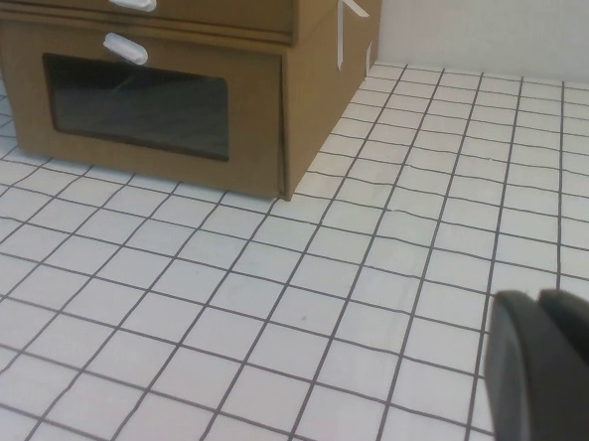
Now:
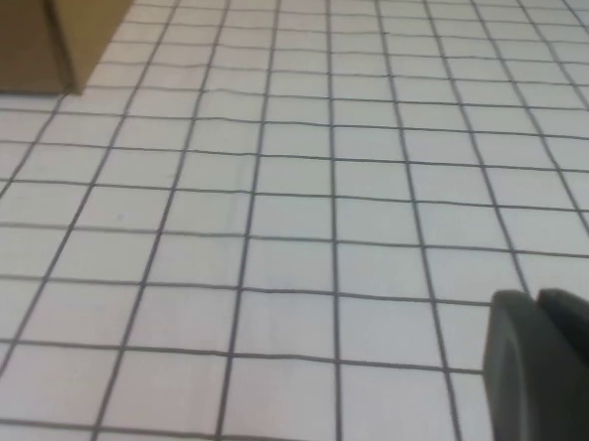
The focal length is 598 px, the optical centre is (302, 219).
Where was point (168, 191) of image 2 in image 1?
[343, 300]
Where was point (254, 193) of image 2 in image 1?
[413, 315]
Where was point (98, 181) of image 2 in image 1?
[292, 282]
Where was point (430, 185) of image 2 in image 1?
hidden
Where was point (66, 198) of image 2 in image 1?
[266, 293]
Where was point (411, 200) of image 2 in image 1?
hidden
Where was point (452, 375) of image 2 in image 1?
out of view
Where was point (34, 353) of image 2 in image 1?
[229, 421]
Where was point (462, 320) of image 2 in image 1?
out of view
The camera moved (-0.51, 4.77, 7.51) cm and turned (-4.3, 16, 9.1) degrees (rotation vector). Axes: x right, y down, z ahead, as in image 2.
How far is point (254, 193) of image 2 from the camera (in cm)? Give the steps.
Match in image 1: (413, 315)
Lens distortion: small
Corrected for the turn = (413, 315) rotated by (4.3, -16, -9.1) degrees = (255, 263)
Parallax in y = 263 − 193 = 70 px
Pixels from centre = 263 − 219 = 44 px
Depth = (focal length × move down − pixels from centre × move ahead) ÷ parallax = (598 × 4.77 − 44 × 7.51) ÷ 70 = (2852.46 − 330.44) ÷ 70 = 2522.02 ÷ 70 = 36.0 cm
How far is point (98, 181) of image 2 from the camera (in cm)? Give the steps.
Match in image 1: (292, 282)
Lens distortion: small
Corrected for the turn = (292, 282) rotated by (4.3, -16, -9.1) degrees = (128, 253)
Parallax in y = 253 − 181 = 72 px
Pixels from centre = 253 − 219 = 34 px
Depth = (focal length × move down − pixels from centre × move ahead) ÷ parallax = (598 × 4.77 − 34 × 7.51) ÷ 72 = (2852.46 − 255.34) ÷ 72 = 2597.12 ÷ 72 = 36.1 cm
